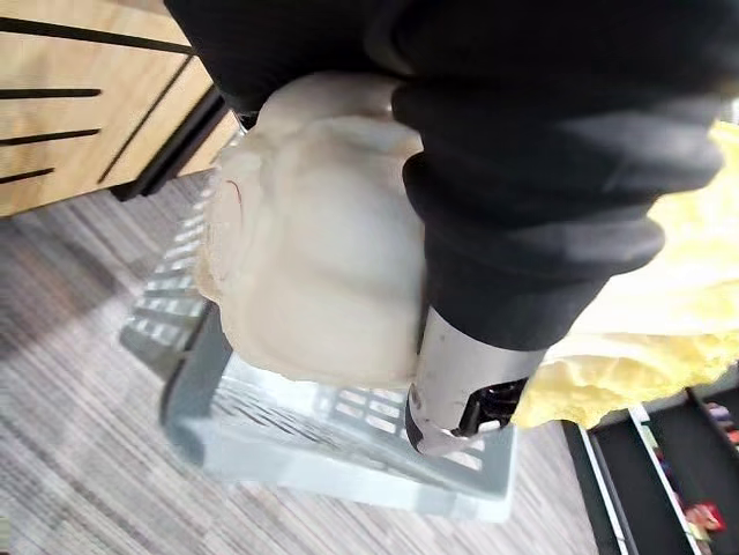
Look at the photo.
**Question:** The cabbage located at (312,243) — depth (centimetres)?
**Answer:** 8.8 cm

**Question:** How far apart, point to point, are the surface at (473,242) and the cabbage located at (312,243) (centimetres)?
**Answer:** 4.2 cm

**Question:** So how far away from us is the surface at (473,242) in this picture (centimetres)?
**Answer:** 6.4 cm

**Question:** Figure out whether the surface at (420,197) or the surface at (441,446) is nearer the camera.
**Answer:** The surface at (420,197)

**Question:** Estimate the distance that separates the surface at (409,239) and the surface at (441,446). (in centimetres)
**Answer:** 6.2 cm

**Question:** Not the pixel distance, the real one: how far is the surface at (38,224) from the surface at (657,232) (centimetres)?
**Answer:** 78.4 cm

